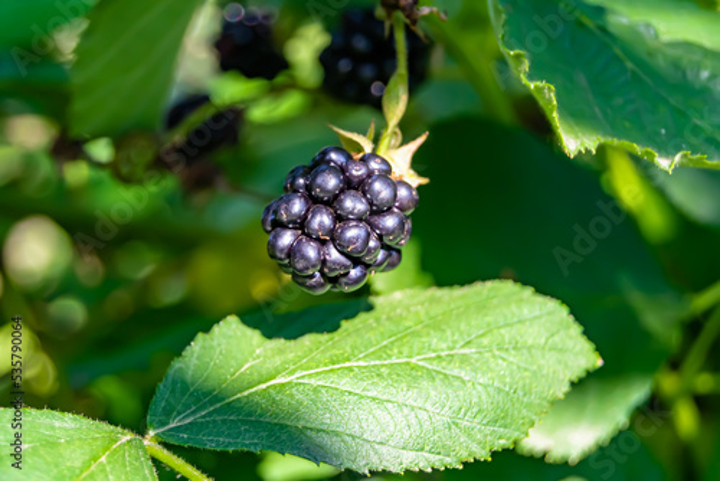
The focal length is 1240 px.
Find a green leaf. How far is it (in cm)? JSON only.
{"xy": [382, 380], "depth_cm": 16.5}
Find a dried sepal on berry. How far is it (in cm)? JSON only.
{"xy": [406, 162], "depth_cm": 17.3}
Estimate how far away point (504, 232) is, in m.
0.215
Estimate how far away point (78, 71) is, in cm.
21.8
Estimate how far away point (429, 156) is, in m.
0.220
